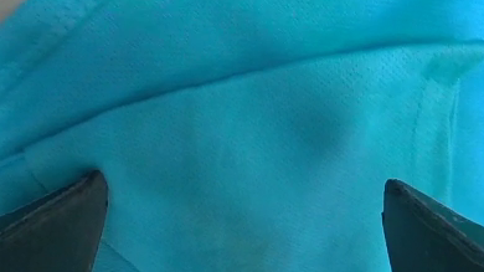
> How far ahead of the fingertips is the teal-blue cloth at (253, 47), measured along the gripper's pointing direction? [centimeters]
3.4 centimeters
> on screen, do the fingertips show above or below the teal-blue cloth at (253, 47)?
below
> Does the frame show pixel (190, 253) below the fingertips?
yes
